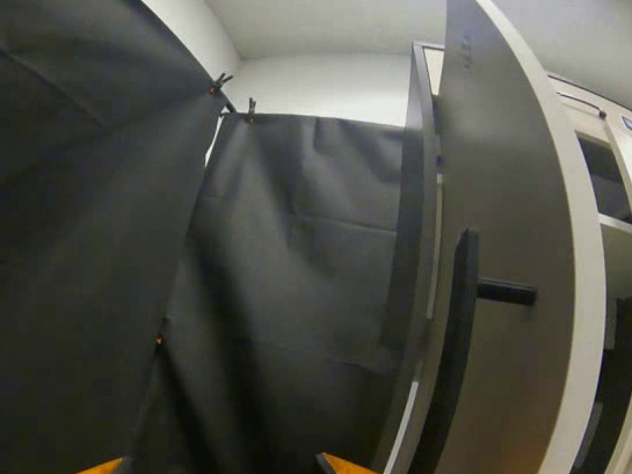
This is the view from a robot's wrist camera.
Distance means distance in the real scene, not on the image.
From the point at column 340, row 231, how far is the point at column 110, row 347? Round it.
Roughly 0.65 m in a straight line.
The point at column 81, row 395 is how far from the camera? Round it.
Estimated at 0.52 m.
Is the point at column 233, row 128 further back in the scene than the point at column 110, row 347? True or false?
True.
